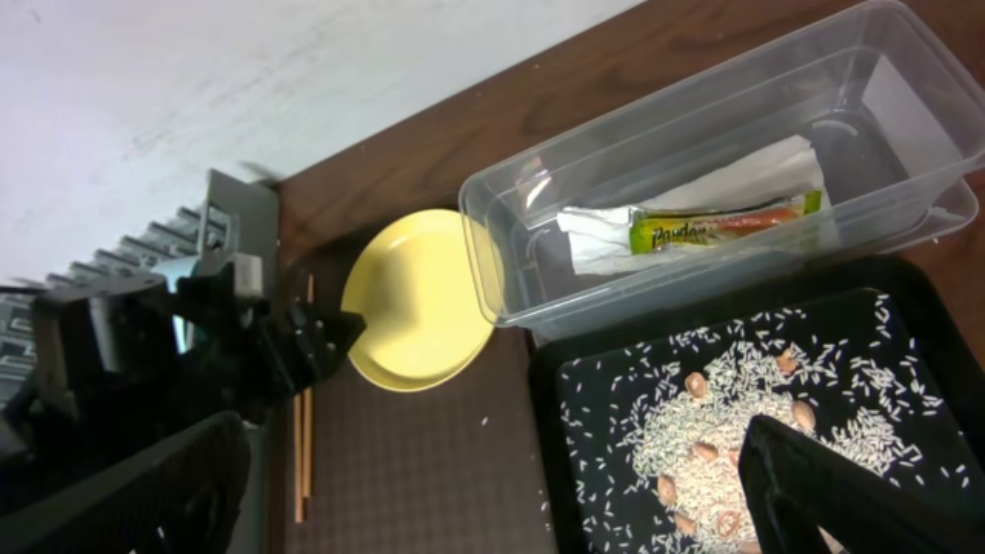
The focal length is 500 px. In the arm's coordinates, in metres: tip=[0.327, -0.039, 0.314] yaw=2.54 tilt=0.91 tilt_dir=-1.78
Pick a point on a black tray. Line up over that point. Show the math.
Black tray: pixel (881, 274)
Where the gripper would land: (680, 476)
Gap right in the picture ≈ 0.148 m
Gap up in the picture ≈ 0.127 m
Picture right, in the arm's axes = (cos(yaw), sin(yaw)) = (cos(2.54), sin(2.54)) = (-0.824, 0.566)
Picture up, in the arm's axes = (-sin(yaw), cos(yaw)) = (-0.566, -0.824)
Move = gap right × picture right + gap up × picture up = 0.148 × (-0.824, 0.566) + 0.127 × (-0.566, -0.824) = (-0.194, -0.021) m
Target = tip + move = (0.327, -0.039) + (-0.194, -0.021) = (0.133, -0.060) m
Distance to move = √((-0.194)² + (-0.021)²) = 0.195 m
Lined up before moving (within 0.02 m)? 0.195 ≥ 0.02, so no
